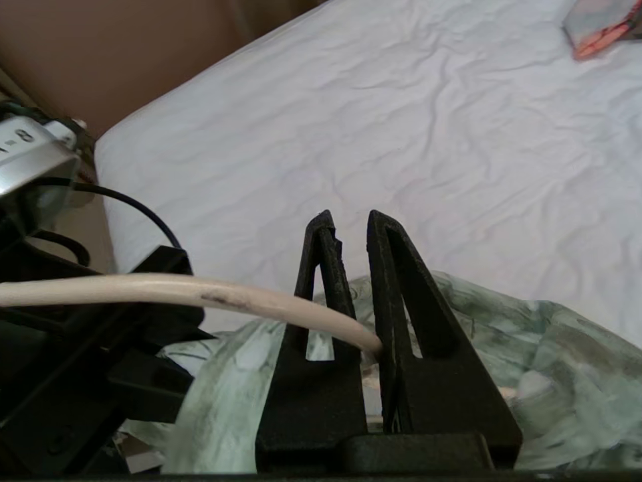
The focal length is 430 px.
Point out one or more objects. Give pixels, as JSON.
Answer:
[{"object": "cream hanger", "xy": [172, 290]}]

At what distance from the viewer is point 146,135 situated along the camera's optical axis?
0.81 meters

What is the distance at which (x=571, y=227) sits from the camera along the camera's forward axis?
21.07 inches

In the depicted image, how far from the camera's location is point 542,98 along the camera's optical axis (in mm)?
634

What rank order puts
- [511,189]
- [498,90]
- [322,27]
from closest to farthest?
1. [511,189]
2. [498,90]
3. [322,27]

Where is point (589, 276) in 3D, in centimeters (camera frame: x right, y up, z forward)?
(31.6, -4.2, 50.2)

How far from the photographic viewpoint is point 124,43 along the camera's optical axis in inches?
62.05

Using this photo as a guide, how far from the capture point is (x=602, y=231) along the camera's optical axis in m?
0.52

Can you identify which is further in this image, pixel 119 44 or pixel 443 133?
pixel 119 44

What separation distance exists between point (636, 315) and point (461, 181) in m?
0.26

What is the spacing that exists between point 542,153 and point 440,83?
0.664 ft

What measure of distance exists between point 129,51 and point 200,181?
118.7 centimetres

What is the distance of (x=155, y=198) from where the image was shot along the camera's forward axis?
2.393 ft

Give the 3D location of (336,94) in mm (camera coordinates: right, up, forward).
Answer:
(26, 250, 734)

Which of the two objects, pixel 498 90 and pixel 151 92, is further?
pixel 151 92

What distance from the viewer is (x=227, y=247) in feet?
2.13

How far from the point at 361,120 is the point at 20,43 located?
147.0 cm

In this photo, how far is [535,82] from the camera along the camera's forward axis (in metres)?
0.65
